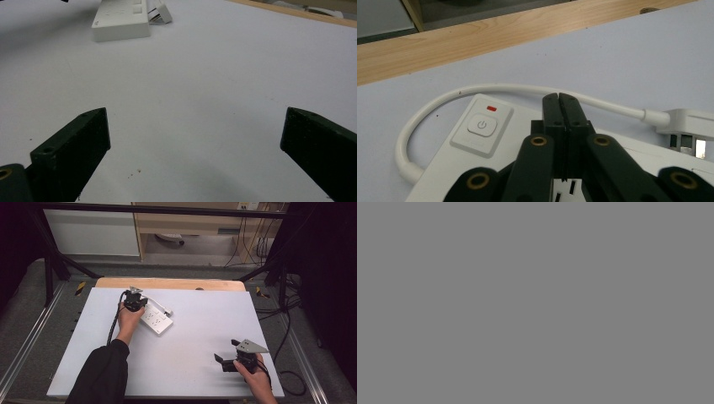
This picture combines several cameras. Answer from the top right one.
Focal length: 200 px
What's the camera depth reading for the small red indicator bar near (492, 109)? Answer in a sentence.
Relative to the camera, the small red indicator bar near (492, 109) sits at a depth of 0.136 meters.

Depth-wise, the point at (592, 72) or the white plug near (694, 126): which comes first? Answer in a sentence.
Weighing the point at (592, 72) against the white plug near (694, 126) for camera distance, the nearer is the white plug near (694, 126).

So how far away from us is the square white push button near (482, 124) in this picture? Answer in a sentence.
From the lens, the square white push button near (482, 124) is about 0.127 meters away.

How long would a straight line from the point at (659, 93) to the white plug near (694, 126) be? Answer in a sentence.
The actual distance between the point at (659, 93) and the white plug near (694, 126) is close to 0.062 meters.

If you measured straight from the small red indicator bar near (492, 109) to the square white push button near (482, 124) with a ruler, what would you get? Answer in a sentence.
The estimated distance from the square white push button near (482, 124) to the small red indicator bar near (492, 109) is 0.014 meters.

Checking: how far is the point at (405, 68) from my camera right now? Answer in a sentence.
The range from the camera to the point at (405, 68) is 0.223 meters.

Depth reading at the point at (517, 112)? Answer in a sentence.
The depth of the point at (517, 112) is 0.137 meters.

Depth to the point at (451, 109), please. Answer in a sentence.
Along the camera's viewing axis, the point at (451, 109) is 0.166 meters out.

